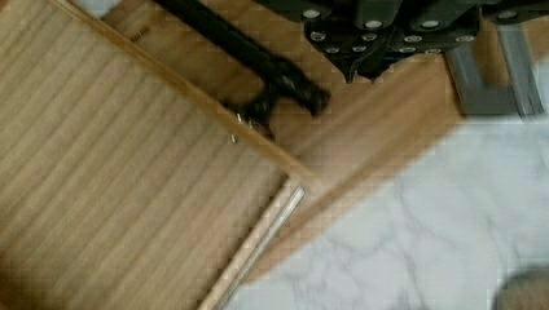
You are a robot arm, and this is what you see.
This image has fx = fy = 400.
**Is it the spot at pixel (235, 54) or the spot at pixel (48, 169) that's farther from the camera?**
the spot at pixel (48, 169)

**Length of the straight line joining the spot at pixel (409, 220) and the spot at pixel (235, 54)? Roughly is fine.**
9 in

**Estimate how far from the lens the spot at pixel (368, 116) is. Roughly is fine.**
15 in

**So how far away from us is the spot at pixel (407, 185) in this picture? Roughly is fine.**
15 in

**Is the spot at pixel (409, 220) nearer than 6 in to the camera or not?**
no

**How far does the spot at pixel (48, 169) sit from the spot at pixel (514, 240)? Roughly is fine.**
18 in

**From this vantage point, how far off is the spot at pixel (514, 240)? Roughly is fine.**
15 in

